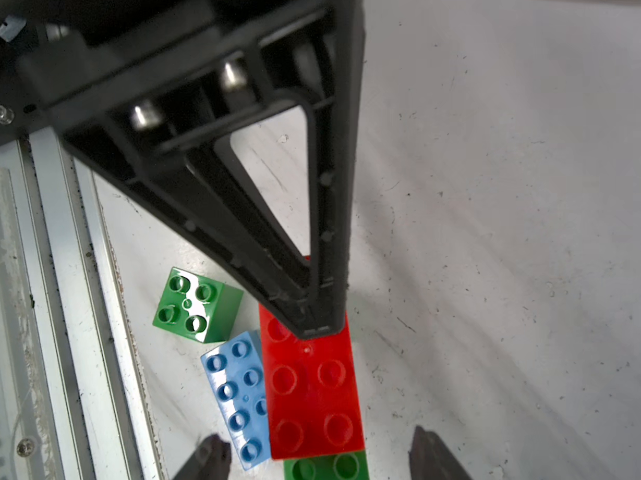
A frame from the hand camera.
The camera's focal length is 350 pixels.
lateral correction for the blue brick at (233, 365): Left
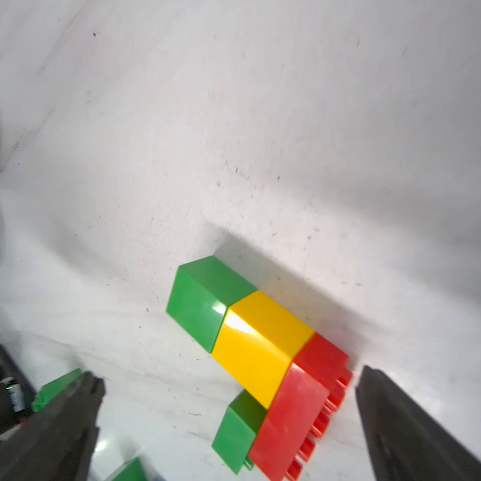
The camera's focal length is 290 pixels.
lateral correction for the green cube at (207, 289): Left
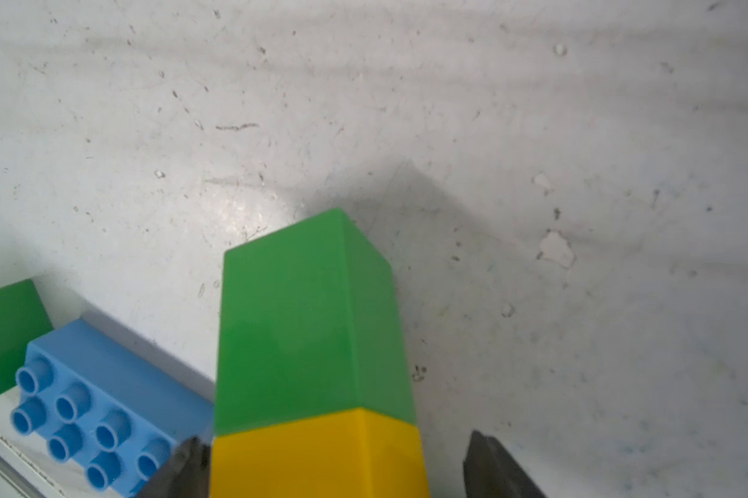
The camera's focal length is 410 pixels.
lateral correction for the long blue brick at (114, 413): Left
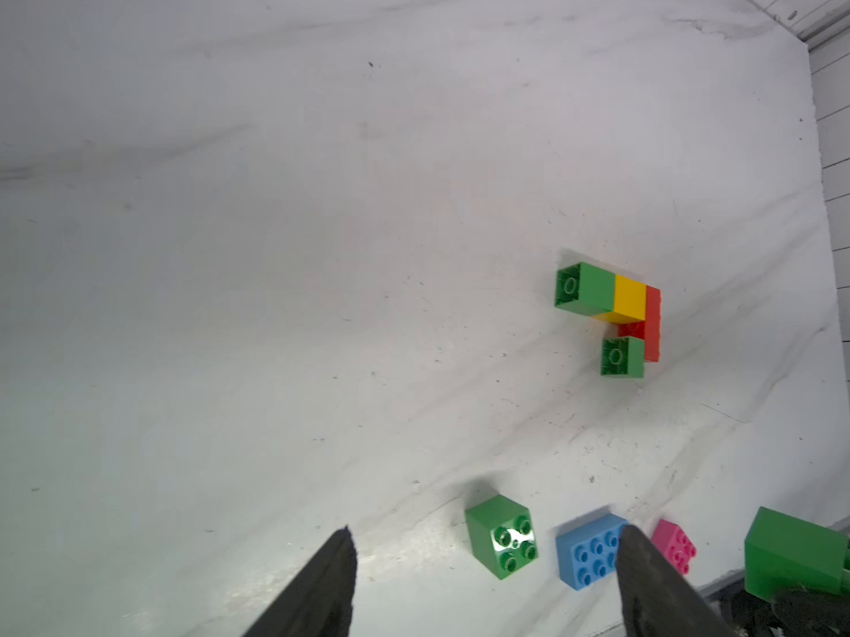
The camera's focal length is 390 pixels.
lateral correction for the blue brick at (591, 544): Right
